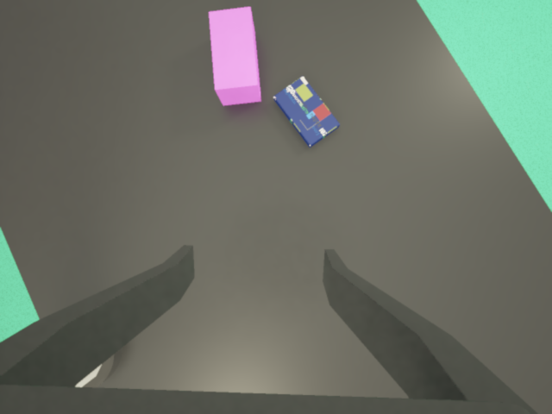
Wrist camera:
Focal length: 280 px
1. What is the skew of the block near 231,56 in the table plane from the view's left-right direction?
85 deg.
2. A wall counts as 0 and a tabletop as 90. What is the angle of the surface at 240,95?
0 deg.
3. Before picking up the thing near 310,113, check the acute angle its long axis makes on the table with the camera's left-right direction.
55 deg.
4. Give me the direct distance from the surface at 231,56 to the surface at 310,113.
11.5 centimeters.
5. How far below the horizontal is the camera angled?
85 deg.
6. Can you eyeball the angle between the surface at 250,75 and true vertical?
90 deg.
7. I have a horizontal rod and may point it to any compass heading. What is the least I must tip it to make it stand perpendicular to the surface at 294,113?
89 deg.
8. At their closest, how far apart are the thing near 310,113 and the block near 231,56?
1.7 centimeters.
